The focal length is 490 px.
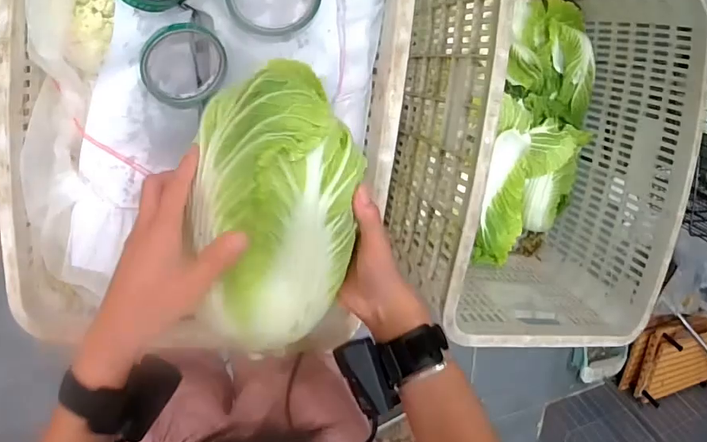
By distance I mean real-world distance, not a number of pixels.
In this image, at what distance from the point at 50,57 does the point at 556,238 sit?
976 millimetres

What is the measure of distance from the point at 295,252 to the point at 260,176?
0.223ft

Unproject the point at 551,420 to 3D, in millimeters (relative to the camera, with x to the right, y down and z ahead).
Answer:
(900, 816, 1886)

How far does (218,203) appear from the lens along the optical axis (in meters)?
0.35

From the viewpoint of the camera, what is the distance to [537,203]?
0.93 metres

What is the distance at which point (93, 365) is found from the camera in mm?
275

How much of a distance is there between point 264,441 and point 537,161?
836 mm

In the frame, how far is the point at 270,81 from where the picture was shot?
1.138 feet

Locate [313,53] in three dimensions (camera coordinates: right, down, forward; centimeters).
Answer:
(-3.6, -17.6, 49.0)

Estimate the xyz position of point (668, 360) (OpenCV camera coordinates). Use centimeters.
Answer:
(128.3, 46.6, 159.3)

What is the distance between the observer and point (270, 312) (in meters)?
0.37

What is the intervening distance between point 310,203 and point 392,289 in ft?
0.38

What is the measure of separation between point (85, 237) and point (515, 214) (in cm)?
76.9

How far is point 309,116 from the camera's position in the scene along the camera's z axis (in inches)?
13.34

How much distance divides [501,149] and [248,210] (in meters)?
0.68

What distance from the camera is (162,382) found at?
13.14 inches

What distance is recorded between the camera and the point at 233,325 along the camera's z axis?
0.37 meters

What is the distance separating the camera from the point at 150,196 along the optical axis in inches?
13.57
